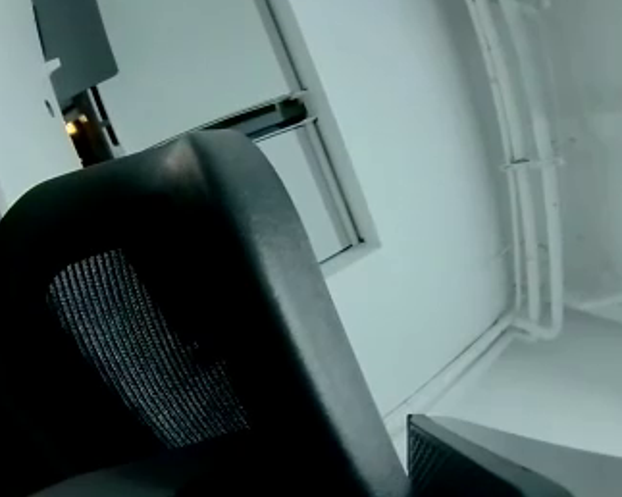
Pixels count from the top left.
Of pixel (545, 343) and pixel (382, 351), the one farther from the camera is pixel (545, 343).
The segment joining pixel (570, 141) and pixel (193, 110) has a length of 7.9 ft.
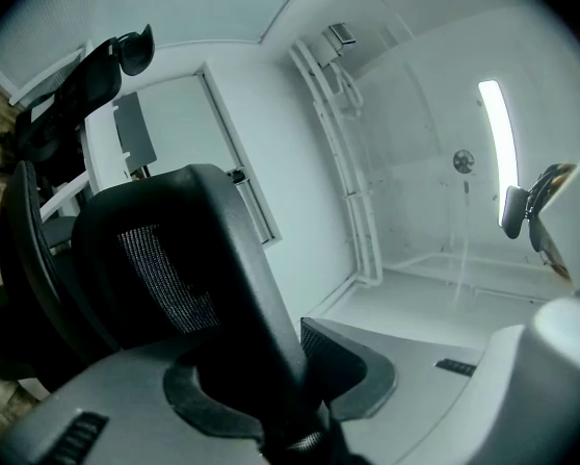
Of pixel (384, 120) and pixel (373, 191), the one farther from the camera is pixel (373, 191).
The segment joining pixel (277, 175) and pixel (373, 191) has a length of 5.2 ft.
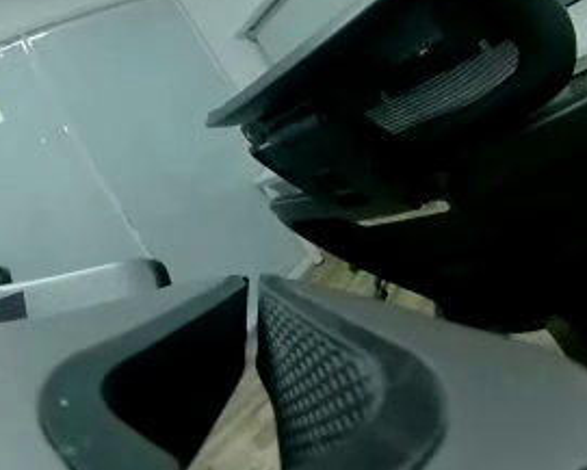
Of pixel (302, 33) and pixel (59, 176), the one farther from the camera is pixel (302, 33).
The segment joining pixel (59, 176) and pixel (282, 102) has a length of 6.2 ft.
